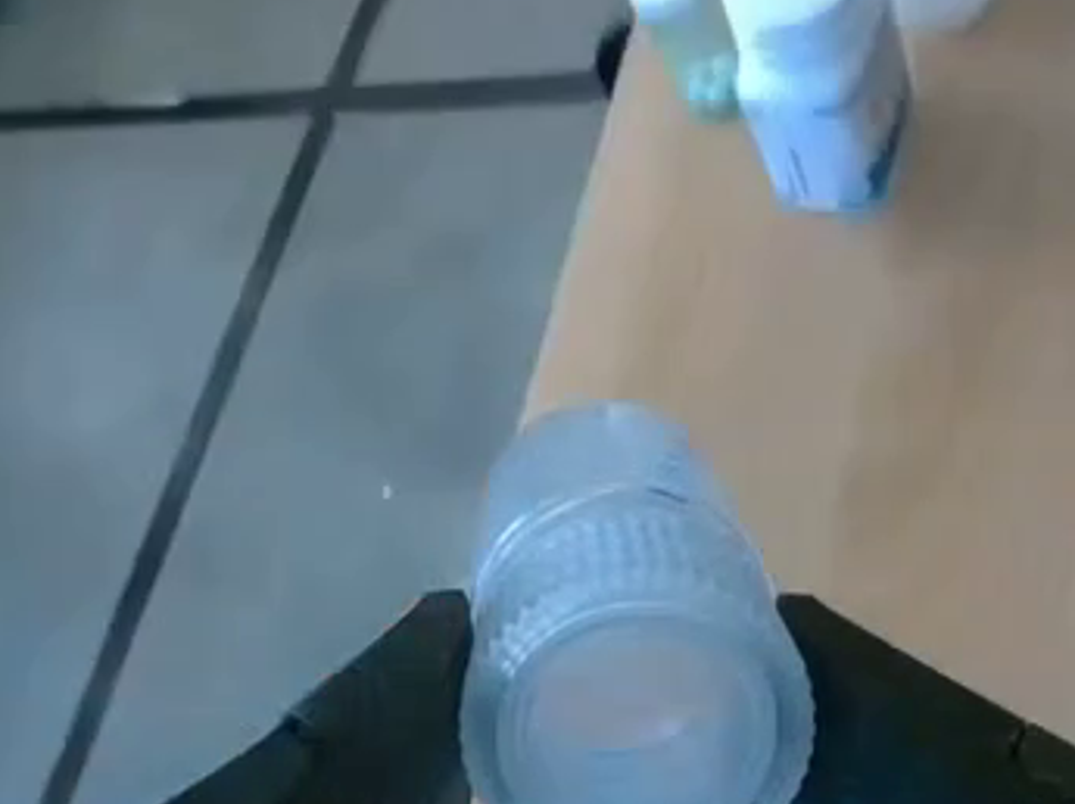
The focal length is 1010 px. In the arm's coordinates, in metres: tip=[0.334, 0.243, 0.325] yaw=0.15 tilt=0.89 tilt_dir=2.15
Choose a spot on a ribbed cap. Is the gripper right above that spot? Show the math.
Ribbed cap: at (634, 649)
Going straight down, the gripper lands at: (638, 645)
Gap right in the image ≈ 0.008 m
Gap up in the image ≈ -0.006 m
Image right, in the arm's axes = (cos(yaw), sin(yaw)) = (cos(0.15), sin(0.15)) = (0.989, 0.149)
Image up, in the arm's axes = (-sin(yaw), cos(yaw)) = (-0.149, 0.989)
Move = gap right × image right + gap up × image up = 0.008 × (0.989, 0.149) + (-0.006) × (-0.149, 0.989) = (0.009, -0.005) m
Target = tip + move = (0.334, 0.243) + (0.009, -0.005) = (0.343, 0.238) m
Distance to move = √(0.009² + (-0.005)²) = 0.010 m
Lined up (within 0.02 m)? 0.010 < 0.02, so yes
